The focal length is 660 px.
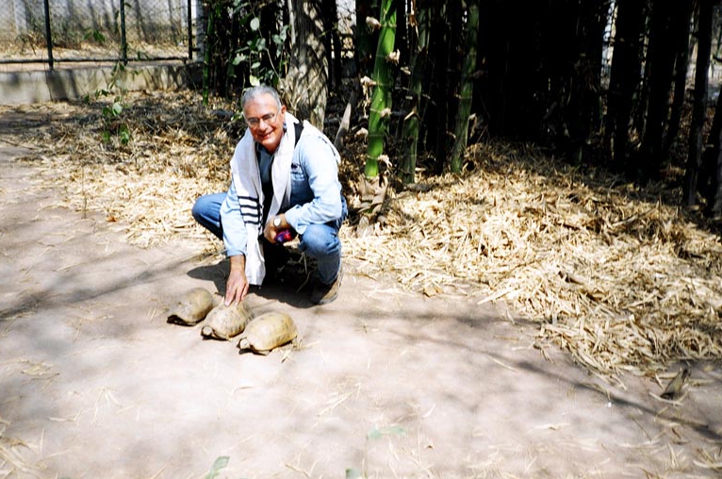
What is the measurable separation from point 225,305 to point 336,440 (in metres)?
1.01

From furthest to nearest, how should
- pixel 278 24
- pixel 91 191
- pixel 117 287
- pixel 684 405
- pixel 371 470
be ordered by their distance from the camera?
1. pixel 278 24
2. pixel 91 191
3. pixel 117 287
4. pixel 684 405
5. pixel 371 470

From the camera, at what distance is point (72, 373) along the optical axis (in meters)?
2.84

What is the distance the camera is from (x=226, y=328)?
311 cm

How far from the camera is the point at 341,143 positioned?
5165 millimetres

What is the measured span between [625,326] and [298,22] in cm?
329

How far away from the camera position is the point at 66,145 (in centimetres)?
597

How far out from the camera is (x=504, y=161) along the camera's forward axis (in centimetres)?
525

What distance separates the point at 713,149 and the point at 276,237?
3.04m

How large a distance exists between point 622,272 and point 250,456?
8.19 ft

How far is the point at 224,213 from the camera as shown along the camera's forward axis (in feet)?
11.5

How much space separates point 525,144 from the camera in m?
5.61

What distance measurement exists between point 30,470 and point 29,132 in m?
4.98

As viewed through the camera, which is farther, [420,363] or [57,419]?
[420,363]

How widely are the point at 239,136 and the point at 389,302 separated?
10.1 feet

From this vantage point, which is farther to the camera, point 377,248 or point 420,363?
point 377,248

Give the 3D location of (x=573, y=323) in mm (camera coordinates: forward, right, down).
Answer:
(3453, 1110, 441)

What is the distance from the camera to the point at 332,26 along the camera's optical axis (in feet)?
18.0

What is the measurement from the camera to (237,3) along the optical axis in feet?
18.1

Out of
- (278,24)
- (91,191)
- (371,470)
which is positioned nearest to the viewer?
(371,470)

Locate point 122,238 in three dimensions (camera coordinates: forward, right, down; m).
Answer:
(4.27, -1.54, -0.01)

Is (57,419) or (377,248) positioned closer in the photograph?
(57,419)

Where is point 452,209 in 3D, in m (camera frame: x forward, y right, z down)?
(4.55, 0.63, -0.20)
